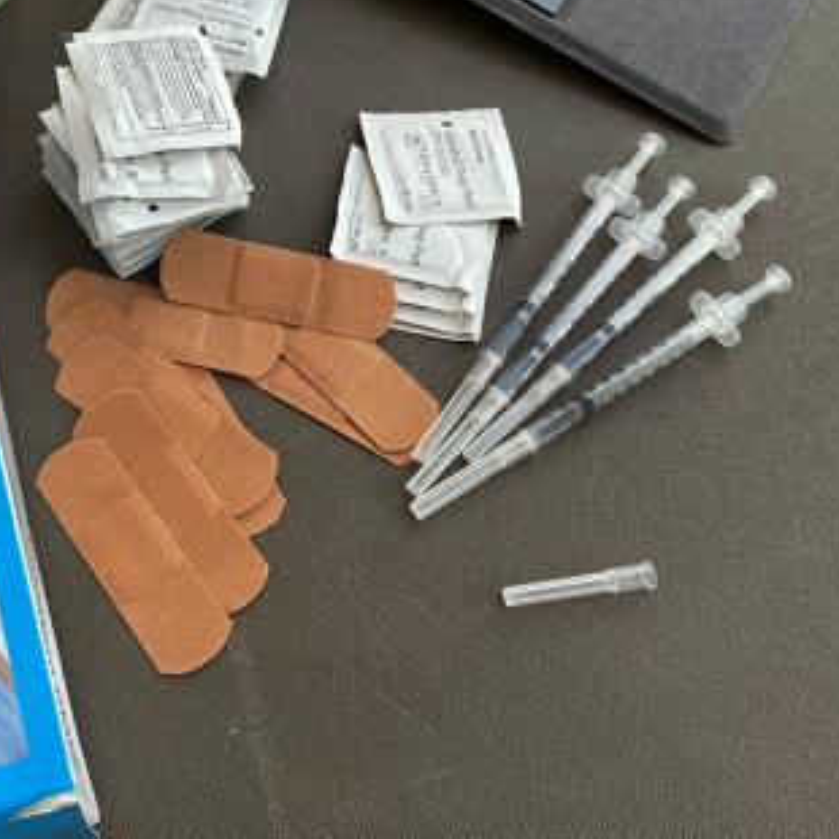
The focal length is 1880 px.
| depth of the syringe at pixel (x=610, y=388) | 54.3 centimetres |
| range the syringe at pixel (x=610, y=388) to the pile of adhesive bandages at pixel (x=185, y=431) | 12.4 centimetres |
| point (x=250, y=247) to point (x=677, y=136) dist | 14.0 centimetres |
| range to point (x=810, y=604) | 51.6 centimetres |
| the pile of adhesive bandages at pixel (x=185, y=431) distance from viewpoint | 53.1 centimetres |
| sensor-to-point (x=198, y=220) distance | 55.4 centimetres |
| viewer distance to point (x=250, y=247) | 55.8 centimetres |
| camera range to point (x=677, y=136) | 58.2 centimetres |
